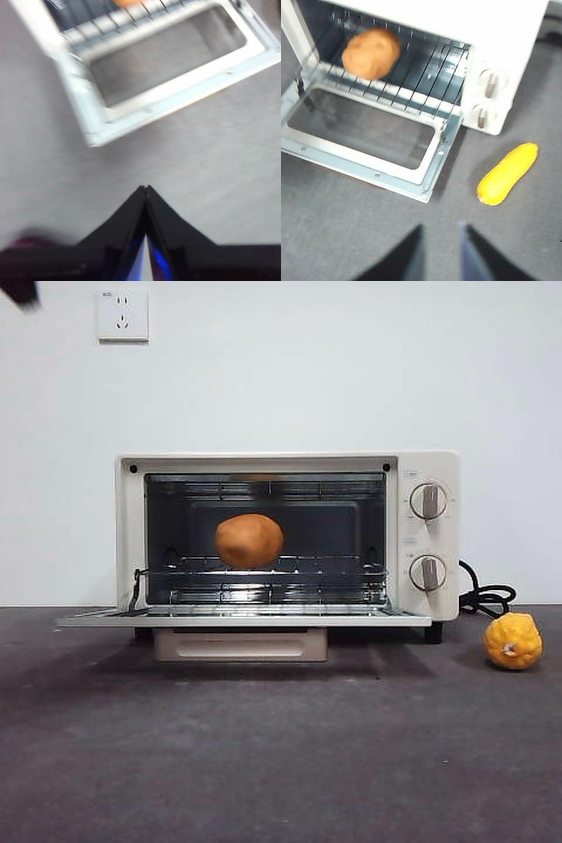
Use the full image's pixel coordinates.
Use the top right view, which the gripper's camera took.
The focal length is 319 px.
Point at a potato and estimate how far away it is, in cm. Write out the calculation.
Position in the image: (371, 53)
Endpoints: (357, 76), (386, 29)
Size in the image = √((386 - 357)² + (76 - 29)²) = 55 px
Real size ≈ 8.2 cm
Distance = focal length × real size / size in the image = 319 × 8.2 / 55 = 47.6 cm
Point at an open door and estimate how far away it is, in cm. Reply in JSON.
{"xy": [353, 135], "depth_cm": 55.1}
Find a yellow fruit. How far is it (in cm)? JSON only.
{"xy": [507, 173], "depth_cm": 49.1}
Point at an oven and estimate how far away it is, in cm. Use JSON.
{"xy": [499, 50], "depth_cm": 37.6}
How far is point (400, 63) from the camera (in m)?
0.544
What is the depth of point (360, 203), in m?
0.502
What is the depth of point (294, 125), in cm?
55.1
